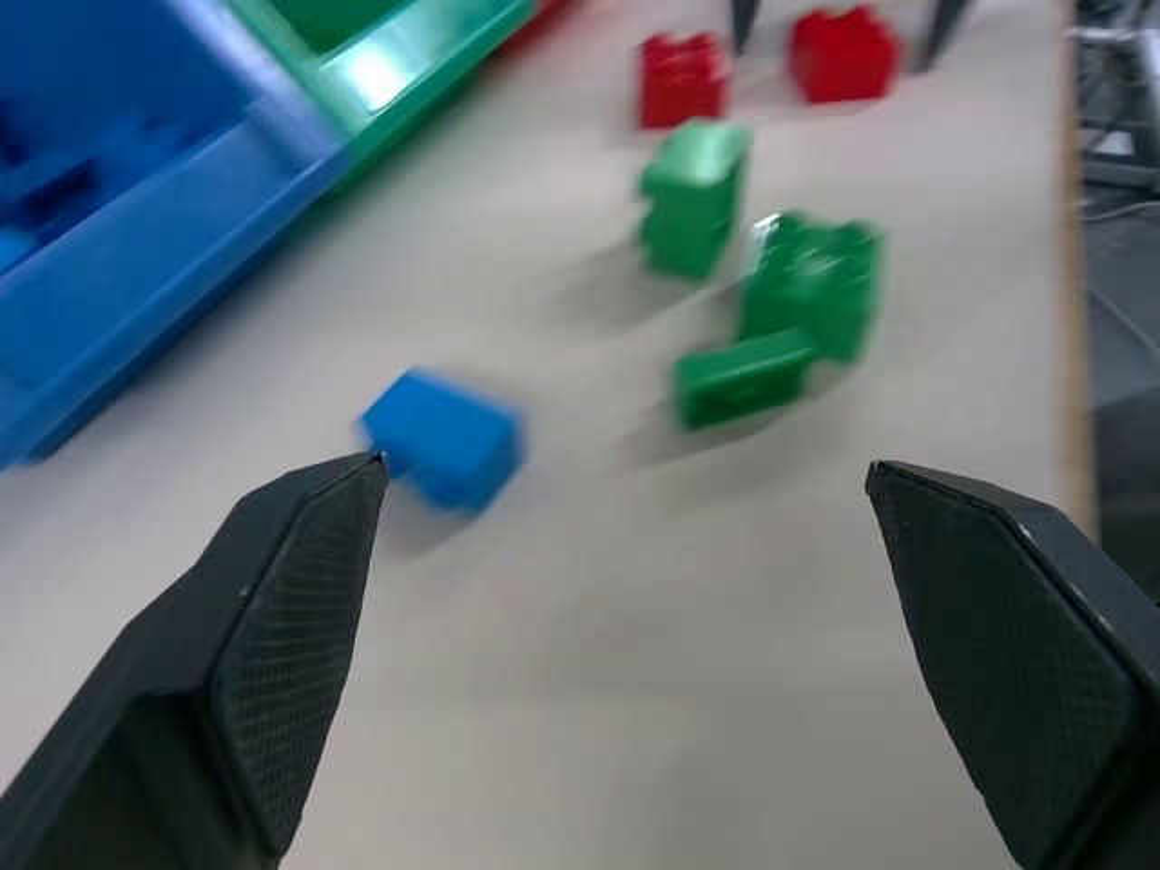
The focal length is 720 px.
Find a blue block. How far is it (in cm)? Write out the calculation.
Location: (448, 439)
Edge pixels: (384, 395), (507, 479)
Apparent span = √((507 - 384)² + (479 - 395)²) = 149 px
True span ≈ 3.5 cm
Distance from the camera = focal length · true span / apparent span = 720 · 3.5 / 149 = 16.9 cm
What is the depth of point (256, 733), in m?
0.06
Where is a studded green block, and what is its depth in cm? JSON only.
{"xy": [695, 176], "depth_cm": 18.9}
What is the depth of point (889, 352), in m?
0.17
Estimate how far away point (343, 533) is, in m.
0.08
